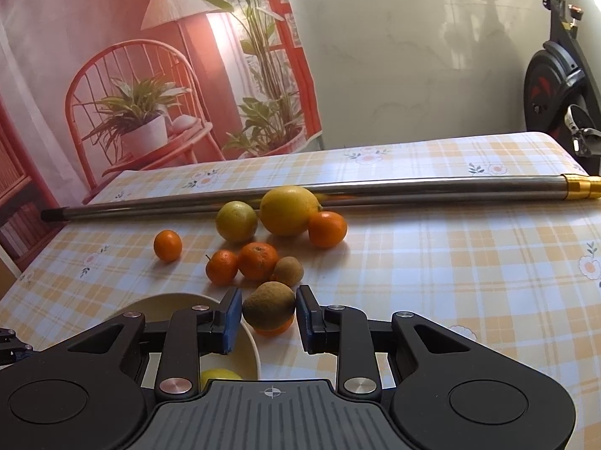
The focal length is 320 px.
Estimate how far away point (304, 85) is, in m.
1.139
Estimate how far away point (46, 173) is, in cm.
64.7
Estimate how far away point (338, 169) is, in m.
0.430
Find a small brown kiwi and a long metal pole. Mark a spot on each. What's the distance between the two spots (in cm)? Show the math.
Small brown kiwi: pixel (288, 271), depth ≈ 27.5 cm
Long metal pole: pixel (501, 187), depth ≈ 26.6 cm
Gap across the image ≈ 24.2 cm
Depth gap = 27.5 − 26.6 = 0.9 cm
Distance = √(gap across the image² + depth gap²) = √(24.2² + 0.9²) = 24.2 cm
